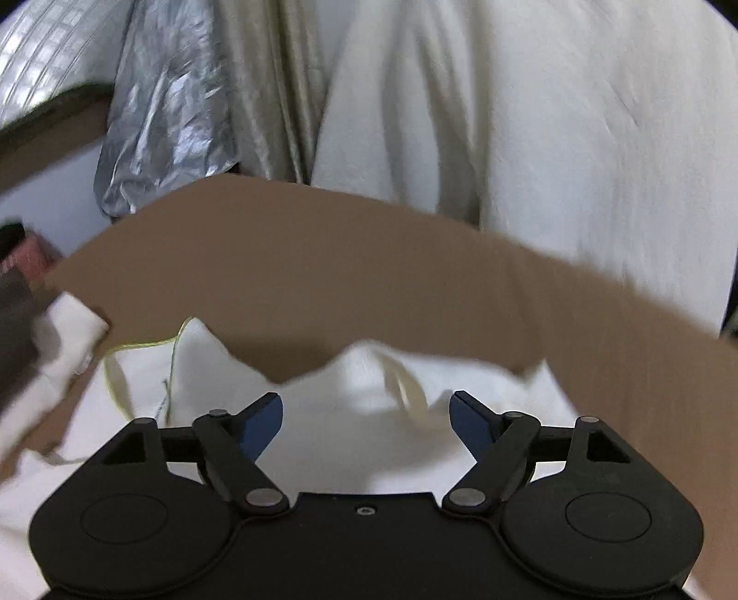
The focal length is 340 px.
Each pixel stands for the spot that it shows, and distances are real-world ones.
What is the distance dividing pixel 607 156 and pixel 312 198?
40.9cm

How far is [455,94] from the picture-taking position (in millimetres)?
430

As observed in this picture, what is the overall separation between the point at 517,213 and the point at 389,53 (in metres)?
0.388

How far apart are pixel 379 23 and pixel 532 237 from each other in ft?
1.624

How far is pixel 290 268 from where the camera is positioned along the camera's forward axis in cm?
28.4

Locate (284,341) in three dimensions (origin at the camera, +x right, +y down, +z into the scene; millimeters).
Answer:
(-53, 13, 223)

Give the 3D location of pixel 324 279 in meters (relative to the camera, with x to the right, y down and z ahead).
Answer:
(-0.032, -0.031, 0.269)

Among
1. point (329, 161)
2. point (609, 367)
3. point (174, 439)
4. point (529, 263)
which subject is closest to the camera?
point (174, 439)

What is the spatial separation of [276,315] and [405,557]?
215 mm

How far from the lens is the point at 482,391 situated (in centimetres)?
17.3

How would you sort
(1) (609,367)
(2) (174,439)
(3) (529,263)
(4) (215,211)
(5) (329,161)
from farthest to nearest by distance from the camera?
(5) (329,161) → (4) (215,211) → (3) (529,263) → (1) (609,367) → (2) (174,439)

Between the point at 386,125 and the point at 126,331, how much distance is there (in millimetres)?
548

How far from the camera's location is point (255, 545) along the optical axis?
4.4cm

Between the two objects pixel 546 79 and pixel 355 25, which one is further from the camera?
pixel 355 25

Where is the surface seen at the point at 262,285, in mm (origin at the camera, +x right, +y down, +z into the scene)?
(-83, -28, 270)

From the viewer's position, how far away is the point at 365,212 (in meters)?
0.351

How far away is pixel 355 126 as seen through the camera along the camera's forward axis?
0.600 m

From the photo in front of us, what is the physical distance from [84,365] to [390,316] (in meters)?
0.254

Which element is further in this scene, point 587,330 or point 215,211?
point 215,211

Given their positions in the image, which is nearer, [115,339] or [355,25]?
[115,339]

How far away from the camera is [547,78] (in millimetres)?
344

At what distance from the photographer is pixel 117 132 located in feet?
2.027

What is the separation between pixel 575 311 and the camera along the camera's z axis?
0.765 ft
